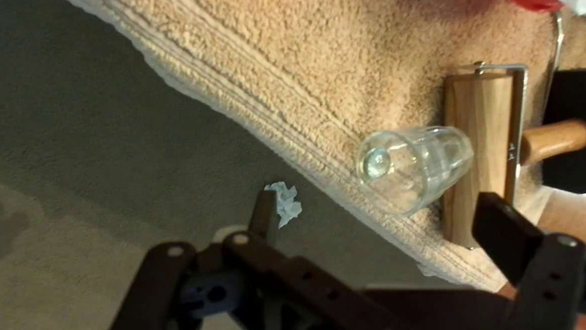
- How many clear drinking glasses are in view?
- Just one
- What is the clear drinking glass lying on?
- The glass is lying on a peach-coloured towel.
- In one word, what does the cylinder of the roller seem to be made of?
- Wood
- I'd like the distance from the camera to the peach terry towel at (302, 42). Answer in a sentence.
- The photo places the peach terry towel at (302, 42) at a depth of 198 mm.
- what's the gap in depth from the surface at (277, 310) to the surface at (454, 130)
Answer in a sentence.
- Relative to the camera, the surface at (454, 130) is deeper than the surface at (277, 310) by 134 mm.
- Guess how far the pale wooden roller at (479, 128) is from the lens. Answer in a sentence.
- The distance from the camera to the pale wooden roller at (479, 128) is 228 mm.
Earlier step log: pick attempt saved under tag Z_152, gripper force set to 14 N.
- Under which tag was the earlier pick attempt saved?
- Z_152
